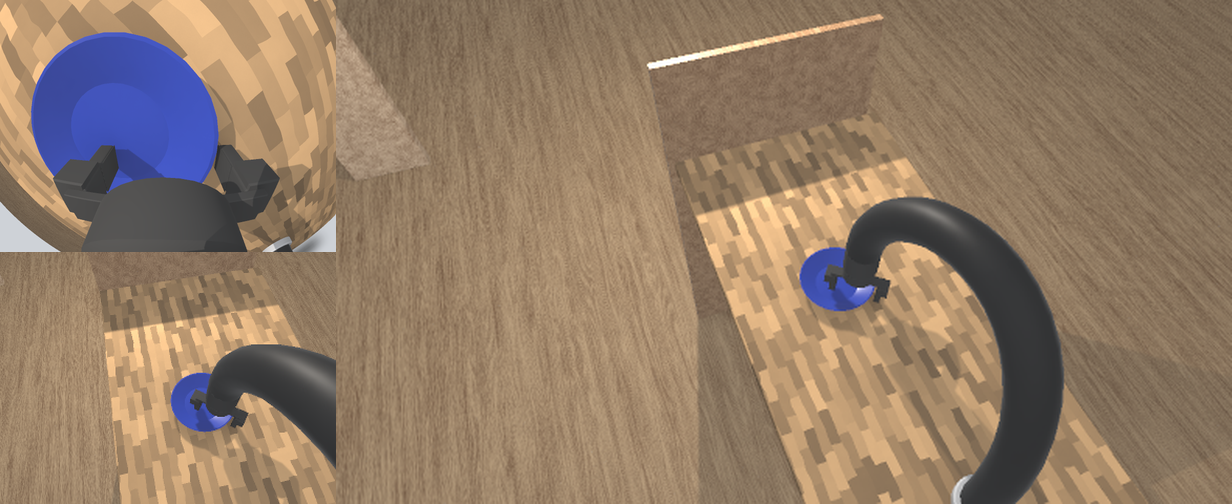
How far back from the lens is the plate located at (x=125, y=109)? roughly 114 mm
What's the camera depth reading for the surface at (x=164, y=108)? roughly 113 mm
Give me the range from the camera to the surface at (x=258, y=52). roughly 101 mm
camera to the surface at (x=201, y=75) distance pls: roughly 109 mm
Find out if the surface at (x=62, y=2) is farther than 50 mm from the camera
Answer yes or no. yes
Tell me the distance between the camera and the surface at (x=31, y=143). roughly 131 mm
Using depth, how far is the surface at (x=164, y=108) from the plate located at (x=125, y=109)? roughly 30 mm
